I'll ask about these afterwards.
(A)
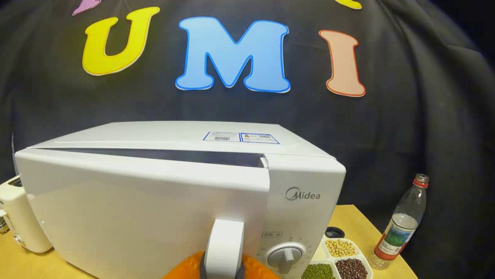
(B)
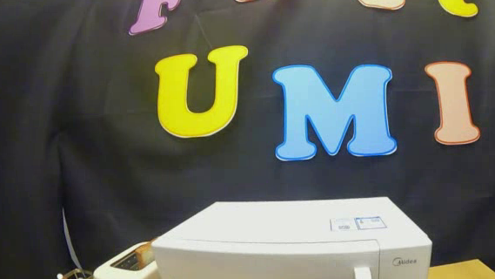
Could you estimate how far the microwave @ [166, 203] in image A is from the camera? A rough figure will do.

13 centimetres

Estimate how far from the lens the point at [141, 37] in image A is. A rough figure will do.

54 centimetres

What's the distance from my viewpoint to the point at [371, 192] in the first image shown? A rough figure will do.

63 centimetres

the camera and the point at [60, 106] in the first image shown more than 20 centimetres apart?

Yes

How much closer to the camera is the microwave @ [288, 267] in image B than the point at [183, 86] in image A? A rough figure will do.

26 centimetres

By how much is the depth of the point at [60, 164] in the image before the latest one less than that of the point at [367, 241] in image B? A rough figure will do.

18 centimetres

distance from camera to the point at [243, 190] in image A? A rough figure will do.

13 centimetres

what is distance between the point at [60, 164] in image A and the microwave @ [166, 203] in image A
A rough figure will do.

13 centimetres

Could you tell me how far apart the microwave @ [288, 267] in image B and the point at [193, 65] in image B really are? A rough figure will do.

77 centimetres

